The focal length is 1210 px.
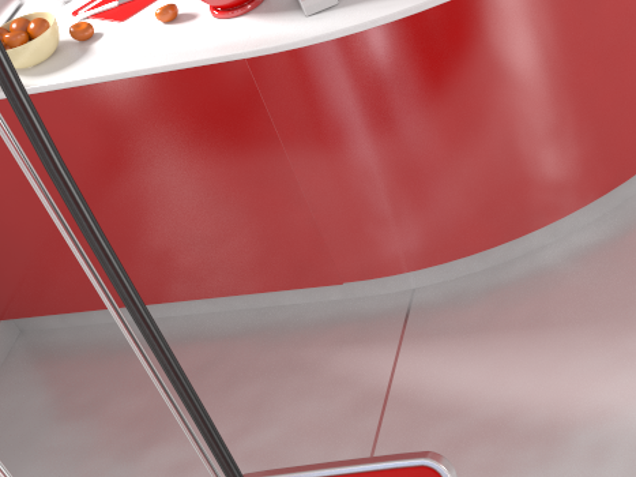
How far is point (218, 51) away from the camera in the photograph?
10.4 ft

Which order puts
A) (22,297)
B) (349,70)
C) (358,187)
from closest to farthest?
(349,70), (358,187), (22,297)

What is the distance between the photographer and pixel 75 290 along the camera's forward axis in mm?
3849

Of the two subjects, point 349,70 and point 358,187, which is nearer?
point 349,70

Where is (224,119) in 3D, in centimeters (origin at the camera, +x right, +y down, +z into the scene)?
(-24, -31, 328)

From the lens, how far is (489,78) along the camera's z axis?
3.16 m

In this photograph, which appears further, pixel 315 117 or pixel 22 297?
pixel 22 297

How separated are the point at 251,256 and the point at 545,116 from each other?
949mm

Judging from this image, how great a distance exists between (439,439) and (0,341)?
162 cm

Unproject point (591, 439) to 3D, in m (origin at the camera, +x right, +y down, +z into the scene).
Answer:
(0.67, 0.49, 2.90)

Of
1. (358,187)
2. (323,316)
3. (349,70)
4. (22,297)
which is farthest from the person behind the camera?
(22,297)

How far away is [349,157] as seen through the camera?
129 inches

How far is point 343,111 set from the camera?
10.5 ft

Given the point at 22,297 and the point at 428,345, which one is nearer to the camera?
the point at 428,345

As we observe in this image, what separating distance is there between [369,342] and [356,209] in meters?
0.39

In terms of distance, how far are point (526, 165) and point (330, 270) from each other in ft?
2.14

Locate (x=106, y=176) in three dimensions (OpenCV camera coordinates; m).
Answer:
(-0.59, -0.17, 3.51)

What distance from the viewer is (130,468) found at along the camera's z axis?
339 centimetres

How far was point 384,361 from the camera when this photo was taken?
11.1 feet

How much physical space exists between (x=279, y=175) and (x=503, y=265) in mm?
713

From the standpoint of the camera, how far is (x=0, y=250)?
3802 mm

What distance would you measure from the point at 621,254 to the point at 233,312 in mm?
1209

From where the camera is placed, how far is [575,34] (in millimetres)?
3182
